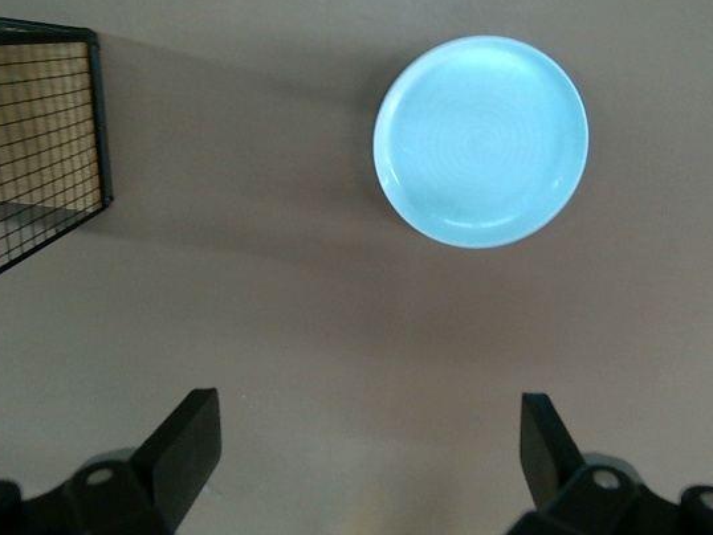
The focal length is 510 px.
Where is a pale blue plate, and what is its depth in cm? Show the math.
Location: (480, 138)
Opposite edges: (374, 141), (587, 141)
Size in pixels = 587 - 374 = 213 px
Real size: about 18.5 cm
Distance = focal length * real size / size in pixels = 510 * 18.5 / 213 = 44.3 cm
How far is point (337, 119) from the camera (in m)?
0.452
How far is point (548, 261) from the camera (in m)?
0.502
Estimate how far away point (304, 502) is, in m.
0.626
